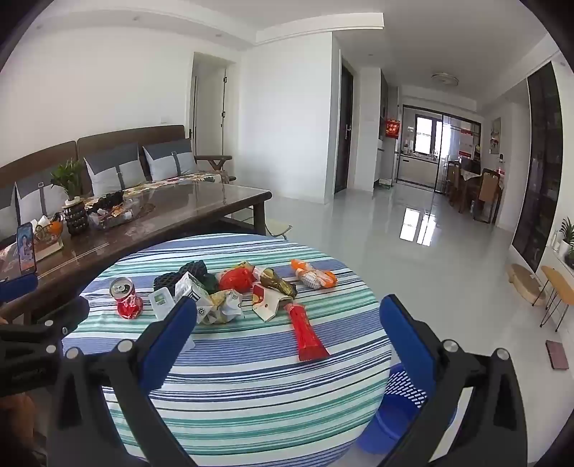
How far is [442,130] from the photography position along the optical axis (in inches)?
154.68

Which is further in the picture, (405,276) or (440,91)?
(440,91)

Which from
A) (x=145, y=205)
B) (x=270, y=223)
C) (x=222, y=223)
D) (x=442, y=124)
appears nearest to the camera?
(x=145, y=205)

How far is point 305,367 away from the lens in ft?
0.91

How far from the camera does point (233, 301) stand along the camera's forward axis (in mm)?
346

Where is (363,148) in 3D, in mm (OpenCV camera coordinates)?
(1323, -1540, 3440)

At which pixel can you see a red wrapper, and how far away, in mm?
[305, 332], 308 mm

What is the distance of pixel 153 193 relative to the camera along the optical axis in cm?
108.7

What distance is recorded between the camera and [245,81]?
102.62 inches

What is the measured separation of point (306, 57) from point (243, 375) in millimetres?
3103

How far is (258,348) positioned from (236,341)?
37 mm

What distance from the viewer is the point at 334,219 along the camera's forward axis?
2.32 metres

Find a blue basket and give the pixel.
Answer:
[398, 402]

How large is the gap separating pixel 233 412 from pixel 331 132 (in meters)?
2.75

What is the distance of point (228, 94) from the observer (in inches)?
109.15

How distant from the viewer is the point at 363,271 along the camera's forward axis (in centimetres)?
141.2

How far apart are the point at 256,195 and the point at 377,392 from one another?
36.54 inches

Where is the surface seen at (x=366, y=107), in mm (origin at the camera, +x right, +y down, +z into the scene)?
(1354, -2227, 3136)

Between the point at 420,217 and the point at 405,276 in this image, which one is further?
the point at 420,217
